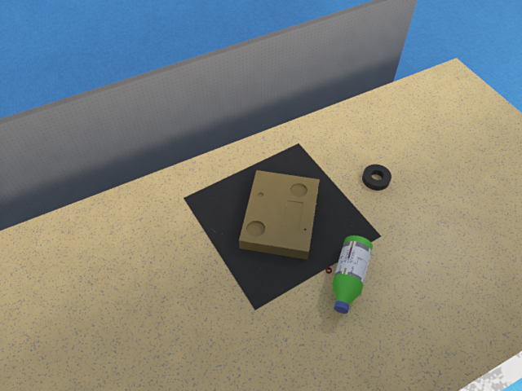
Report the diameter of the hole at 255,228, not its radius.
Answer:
Roughly 0.043 metres.
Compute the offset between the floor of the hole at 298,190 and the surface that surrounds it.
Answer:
Roughly 0.008 metres.
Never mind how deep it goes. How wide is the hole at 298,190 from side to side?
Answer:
Roughly 0.041 metres.
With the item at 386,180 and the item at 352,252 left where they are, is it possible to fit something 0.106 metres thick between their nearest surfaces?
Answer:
Yes.
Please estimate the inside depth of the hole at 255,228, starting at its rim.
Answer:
Roughly 0.010 metres.
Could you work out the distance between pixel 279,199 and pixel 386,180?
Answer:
Roughly 0.280 metres.
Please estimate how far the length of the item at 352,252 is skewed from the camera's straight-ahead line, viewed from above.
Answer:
Roughly 19 degrees.
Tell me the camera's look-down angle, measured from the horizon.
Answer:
Roughly 54 degrees.
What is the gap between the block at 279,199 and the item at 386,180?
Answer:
Roughly 0.118 metres.
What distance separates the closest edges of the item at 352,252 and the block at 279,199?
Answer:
Roughly 0.067 metres.
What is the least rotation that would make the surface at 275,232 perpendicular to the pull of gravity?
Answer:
Roughly 0 degrees.
